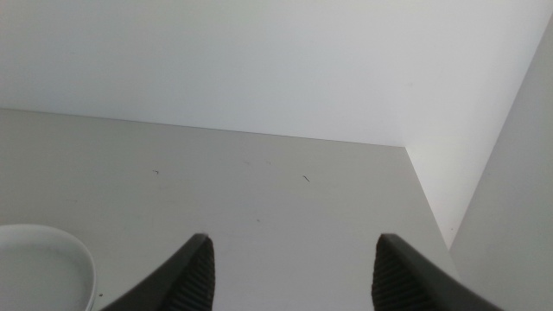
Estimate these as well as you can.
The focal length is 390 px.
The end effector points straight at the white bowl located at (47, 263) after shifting twenty-four centimetres left and seventeen centimetres down.
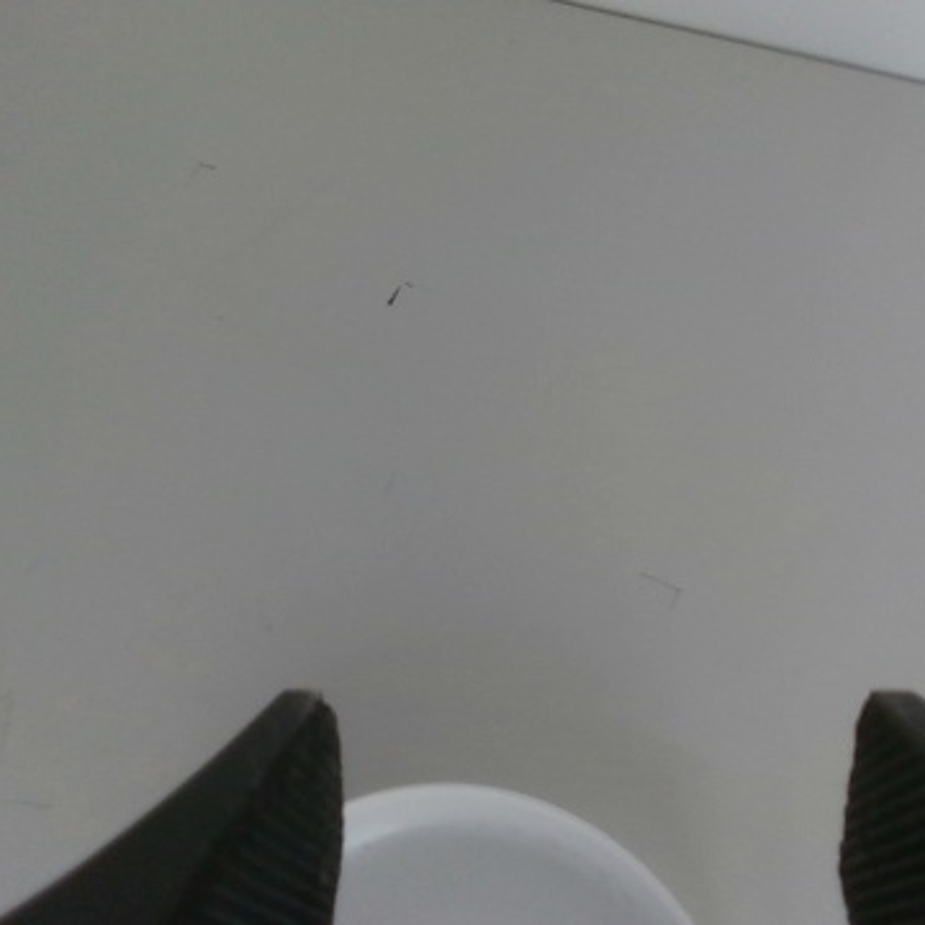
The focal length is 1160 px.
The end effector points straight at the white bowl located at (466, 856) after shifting three centimetres left and seventeen centimetres down.
